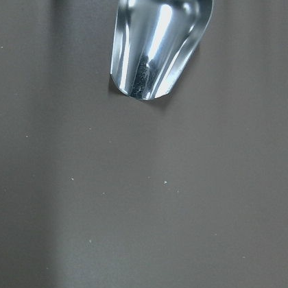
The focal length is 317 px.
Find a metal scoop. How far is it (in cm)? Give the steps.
Pixel: (159, 32)
Opposite edges: (115, 26), (201, 37)
Size in pixels = sqrt((201 - 115)**2 + (37 - 26)**2) = 87 px
Physical size ~ 9.3 cm
Distance = focal length * physical size / size in pixels = 317 * 9.3 / 87 = 33.9 cm
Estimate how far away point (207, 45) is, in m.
0.370
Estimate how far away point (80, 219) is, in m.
0.347
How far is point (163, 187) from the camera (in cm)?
35.5
